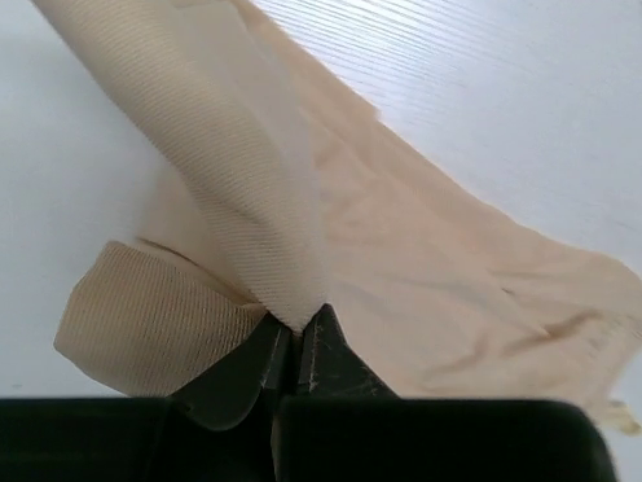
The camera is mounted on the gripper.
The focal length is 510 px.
* **the spot at pixel (328, 182) depth value (millimetres):** 346
* **nearer to lens (the spot at pixel (404, 241) / the spot at pixel (184, 139)):** spot at pixel (184, 139)
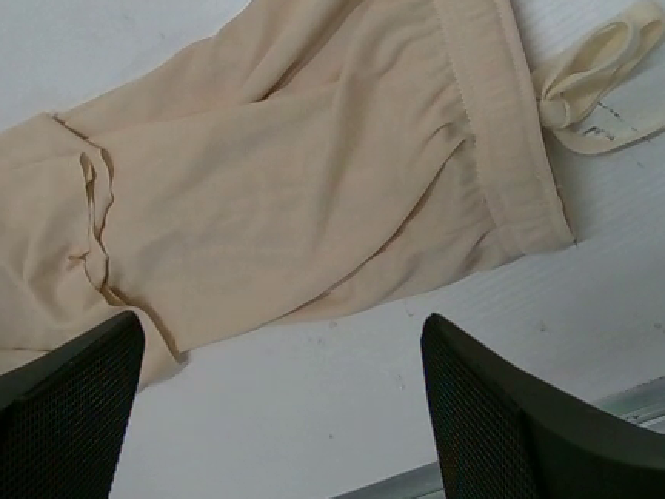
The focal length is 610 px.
* **the spot at pixel (211, 211) depth value (millimetres):** 376
* **nearer to lens (the spot at pixel (66, 134) / the spot at pixel (284, 2)):** spot at pixel (284, 2)
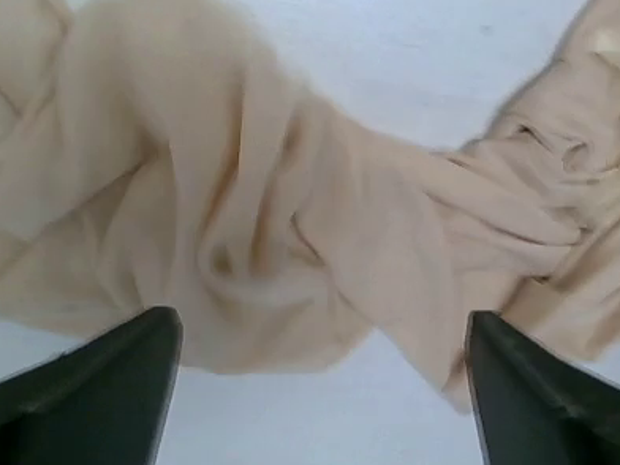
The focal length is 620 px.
* **the spot at pixel (320, 290) depth value (millimetres):** 334
